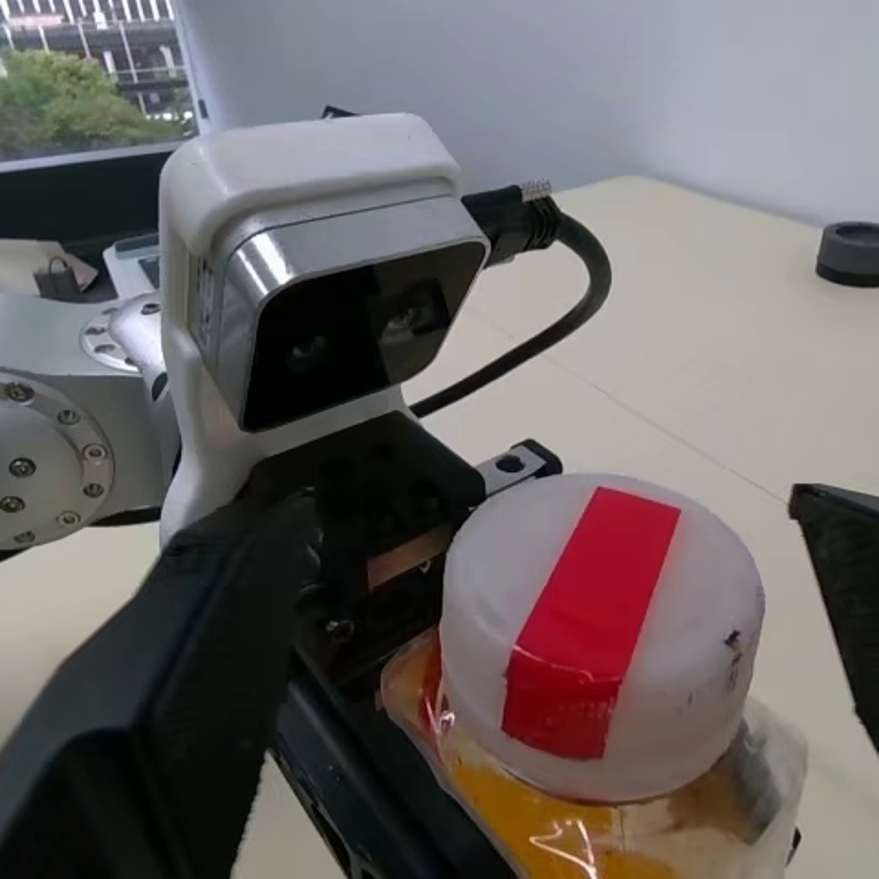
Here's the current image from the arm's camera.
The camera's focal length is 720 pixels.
Would the right arm have the shorter reach to the bottle at x=574, y=696, if arms stood at the photo's left and right edges?
A. yes
B. no

A

If arms enter from the left and right edges of the photo and the nearer arm always does the grasp, should the left arm take the bottle at x=574, y=696?
A. no
B. yes

A

